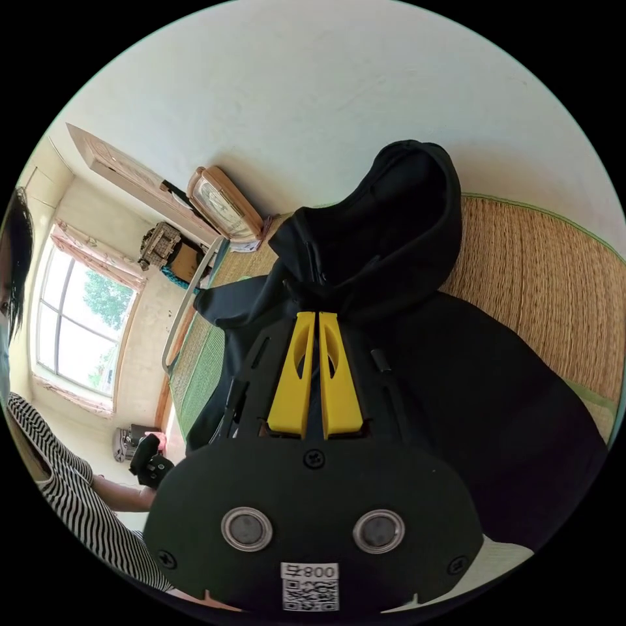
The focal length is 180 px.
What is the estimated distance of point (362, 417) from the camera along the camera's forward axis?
62 mm

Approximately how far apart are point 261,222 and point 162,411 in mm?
3710

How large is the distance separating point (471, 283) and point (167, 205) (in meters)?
2.042

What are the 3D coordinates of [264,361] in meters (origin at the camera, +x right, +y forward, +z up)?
(-0.023, 0.082, -0.020)

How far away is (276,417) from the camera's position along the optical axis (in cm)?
6.1

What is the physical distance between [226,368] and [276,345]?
1.240 ft

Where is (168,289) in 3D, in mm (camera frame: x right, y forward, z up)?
(-2157, 2180, 429)

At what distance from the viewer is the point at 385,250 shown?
239 millimetres

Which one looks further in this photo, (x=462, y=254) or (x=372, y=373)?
(x=462, y=254)

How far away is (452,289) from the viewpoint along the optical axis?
0.632 feet

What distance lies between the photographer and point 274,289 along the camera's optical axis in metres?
0.367

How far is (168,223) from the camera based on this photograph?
4.555 ft

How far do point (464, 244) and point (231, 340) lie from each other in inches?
18.68

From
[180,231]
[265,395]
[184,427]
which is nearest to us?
[265,395]

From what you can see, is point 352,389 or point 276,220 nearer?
point 352,389

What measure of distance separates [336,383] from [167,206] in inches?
78.87

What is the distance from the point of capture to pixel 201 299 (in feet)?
2.299

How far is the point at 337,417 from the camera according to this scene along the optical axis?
6.2 cm

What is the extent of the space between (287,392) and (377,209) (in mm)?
267

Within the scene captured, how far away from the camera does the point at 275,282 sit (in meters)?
0.367

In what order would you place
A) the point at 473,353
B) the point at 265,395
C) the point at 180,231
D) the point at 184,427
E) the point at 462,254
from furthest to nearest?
the point at 180,231, the point at 184,427, the point at 462,254, the point at 473,353, the point at 265,395

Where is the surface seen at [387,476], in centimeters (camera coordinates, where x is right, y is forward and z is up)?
(2.1, 3.9, -4.6)

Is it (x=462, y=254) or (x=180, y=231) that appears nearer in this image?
(x=462, y=254)
